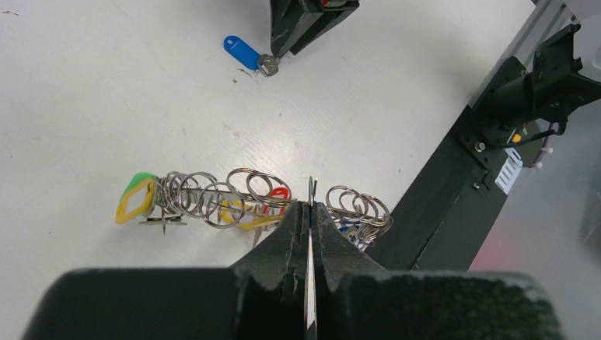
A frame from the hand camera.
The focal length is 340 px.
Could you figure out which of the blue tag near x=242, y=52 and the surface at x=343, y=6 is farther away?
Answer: The blue tag near x=242, y=52
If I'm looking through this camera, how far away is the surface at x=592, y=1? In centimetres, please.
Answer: ~55.0 centimetres
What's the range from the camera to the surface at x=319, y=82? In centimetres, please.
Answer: ~40.2 centimetres
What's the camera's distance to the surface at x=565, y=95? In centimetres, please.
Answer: ~36.1 centimetres
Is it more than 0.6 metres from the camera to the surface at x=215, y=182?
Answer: No
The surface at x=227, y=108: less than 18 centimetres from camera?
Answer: No
